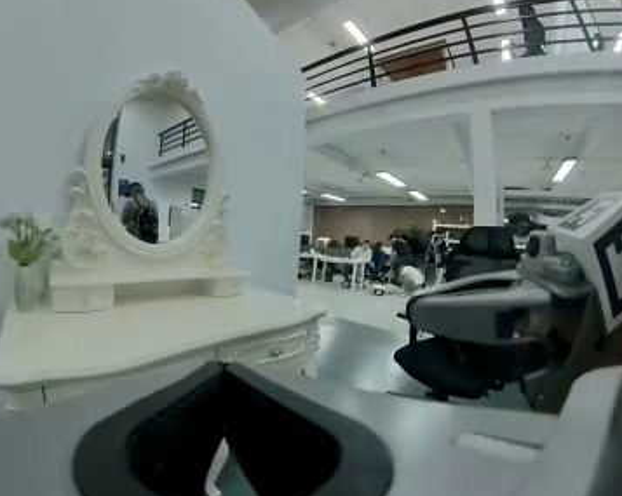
(1) Which has the larger depth value, the spot at pixel (x=270, y=89) or the spot at pixel (x=324, y=253)?
Solution: The spot at pixel (x=324, y=253).
(2) how far the spot at pixel (x=27, y=385) from the spot at pixel (x=270, y=89)
I need it in metres.
Solution: About 1.60 meters.
(3) Give me the range from the camera to the spot at pixel (x=319, y=113). I need it in metres.
Solution: About 3.67 meters.
(4) Give the depth of the spot at pixel (x=377, y=11) relative to the camera. I need it in metres.
Solution: About 3.72 meters.
(5) Can you tell me whether the spot at pixel (x=211, y=67) or the spot at pixel (x=27, y=385) is closer to the camera?
Solution: The spot at pixel (x=27, y=385).
(6) What's the camera depth reading for the spot at pixel (x=131, y=152)? I need it in metres.
Solution: About 0.75 meters.
(7) Could you tell me how far apart the spot at pixel (x=324, y=253) and the spot at pixel (x=377, y=11) really are? I need it in metres.
Solution: About 4.95 meters.
